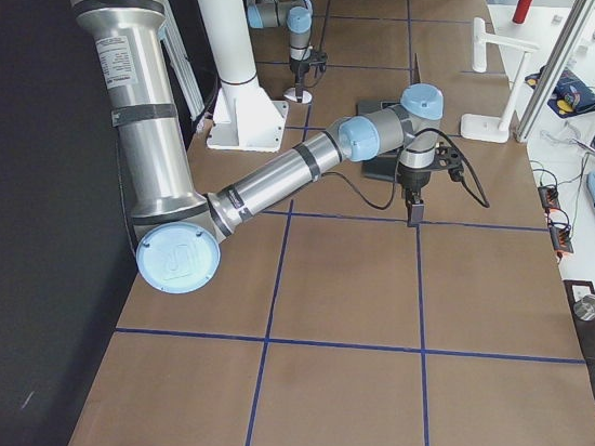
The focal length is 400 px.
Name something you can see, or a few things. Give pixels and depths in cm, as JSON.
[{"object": "white desk lamp", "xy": [471, 126], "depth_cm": 145.8}, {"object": "navy space pattern pouch", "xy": [569, 95], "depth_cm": 172.3}, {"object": "orange black circuit board", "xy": [549, 195], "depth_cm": 138.0}, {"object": "black box on desk", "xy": [587, 307], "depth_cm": 108.2}, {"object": "metal cup", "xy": [589, 306], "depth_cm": 108.7}]
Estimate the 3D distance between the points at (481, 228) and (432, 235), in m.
0.159
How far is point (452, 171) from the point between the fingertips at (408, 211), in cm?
17.2
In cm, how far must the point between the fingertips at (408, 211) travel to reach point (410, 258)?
23.7
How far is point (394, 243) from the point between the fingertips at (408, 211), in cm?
24.3
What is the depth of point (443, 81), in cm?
165.5
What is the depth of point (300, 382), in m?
0.964
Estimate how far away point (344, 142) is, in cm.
72.7
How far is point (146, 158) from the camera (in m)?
0.582
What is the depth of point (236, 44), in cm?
117.2
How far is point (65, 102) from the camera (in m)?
0.902
